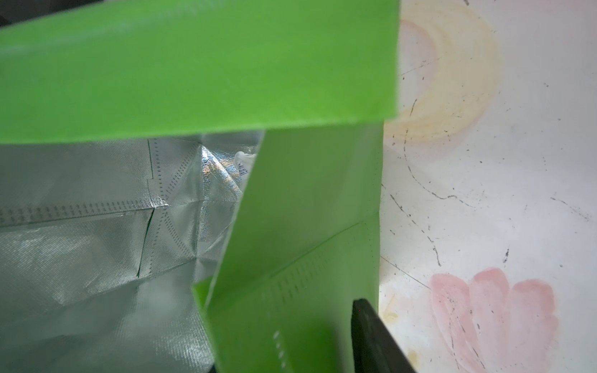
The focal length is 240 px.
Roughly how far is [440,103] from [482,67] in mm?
52

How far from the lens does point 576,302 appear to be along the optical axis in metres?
0.209

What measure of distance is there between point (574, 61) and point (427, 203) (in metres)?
0.183

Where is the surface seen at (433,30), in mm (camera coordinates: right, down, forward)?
(151, -163, 257)

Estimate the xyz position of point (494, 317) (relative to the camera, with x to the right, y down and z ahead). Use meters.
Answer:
(0.188, 0.116, 0.229)

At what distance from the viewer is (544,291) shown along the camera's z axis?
21.7 cm

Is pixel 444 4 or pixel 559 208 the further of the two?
pixel 444 4

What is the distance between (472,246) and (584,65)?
0.623 ft

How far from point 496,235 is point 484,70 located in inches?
6.20

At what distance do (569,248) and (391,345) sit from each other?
26.1 cm

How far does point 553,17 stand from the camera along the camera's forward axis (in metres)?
0.222

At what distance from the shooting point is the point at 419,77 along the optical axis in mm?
259

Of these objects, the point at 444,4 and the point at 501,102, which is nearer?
the point at 501,102

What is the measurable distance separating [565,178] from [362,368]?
0.888ft

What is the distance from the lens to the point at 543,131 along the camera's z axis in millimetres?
222

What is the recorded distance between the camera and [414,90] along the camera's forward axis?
26.1 cm

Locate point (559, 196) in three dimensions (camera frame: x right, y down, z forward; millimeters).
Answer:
(243, 8, 216)

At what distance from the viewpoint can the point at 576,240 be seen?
21.1cm

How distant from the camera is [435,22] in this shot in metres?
0.256

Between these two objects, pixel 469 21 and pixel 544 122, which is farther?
pixel 469 21

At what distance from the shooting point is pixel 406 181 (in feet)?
0.851
